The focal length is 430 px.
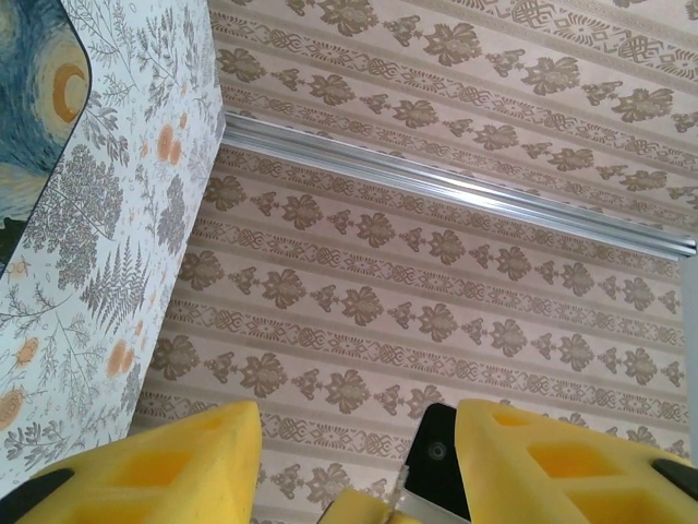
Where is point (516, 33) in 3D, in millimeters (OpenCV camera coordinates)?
(192, -268, 493)

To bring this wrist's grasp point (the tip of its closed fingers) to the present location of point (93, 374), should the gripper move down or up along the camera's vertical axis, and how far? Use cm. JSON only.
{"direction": "down", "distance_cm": 7.4}

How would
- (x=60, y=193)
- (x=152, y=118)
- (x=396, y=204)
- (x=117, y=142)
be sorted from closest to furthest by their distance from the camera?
(x=60, y=193) → (x=117, y=142) → (x=152, y=118) → (x=396, y=204)

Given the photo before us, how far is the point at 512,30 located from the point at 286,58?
11.72 inches

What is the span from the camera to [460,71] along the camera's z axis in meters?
0.560

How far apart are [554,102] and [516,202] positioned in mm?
262

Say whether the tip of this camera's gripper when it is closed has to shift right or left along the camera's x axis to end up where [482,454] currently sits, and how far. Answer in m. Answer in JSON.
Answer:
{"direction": "right", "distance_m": 0.023}

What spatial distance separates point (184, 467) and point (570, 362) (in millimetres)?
831

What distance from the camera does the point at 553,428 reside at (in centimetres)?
7.4

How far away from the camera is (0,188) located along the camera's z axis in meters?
0.125

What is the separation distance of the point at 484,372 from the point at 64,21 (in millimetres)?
726

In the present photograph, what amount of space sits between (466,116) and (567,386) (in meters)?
0.504

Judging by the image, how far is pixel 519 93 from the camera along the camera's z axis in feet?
1.895

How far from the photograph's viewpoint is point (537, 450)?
0.228ft

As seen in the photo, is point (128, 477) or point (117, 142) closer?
point (128, 477)

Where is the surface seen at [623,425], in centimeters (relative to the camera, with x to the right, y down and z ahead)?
(48.6, 29.2, 75.5)

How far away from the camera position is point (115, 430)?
506 millimetres

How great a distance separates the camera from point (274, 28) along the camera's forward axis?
0.549 meters

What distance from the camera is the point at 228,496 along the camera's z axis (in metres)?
0.072

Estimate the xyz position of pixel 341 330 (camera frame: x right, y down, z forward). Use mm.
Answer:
(-18, 111, 701)

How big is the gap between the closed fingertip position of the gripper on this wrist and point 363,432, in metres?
0.613

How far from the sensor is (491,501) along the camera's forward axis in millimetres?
76

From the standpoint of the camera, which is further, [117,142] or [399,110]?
[399,110]

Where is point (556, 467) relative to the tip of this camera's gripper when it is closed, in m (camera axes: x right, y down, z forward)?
(0.033, 0.001, -0.022)

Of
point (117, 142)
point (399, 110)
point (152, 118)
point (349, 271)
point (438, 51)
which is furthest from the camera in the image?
point (349, 271)

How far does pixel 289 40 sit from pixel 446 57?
0.208 metres

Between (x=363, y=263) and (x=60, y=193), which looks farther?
(x=363, y=263)
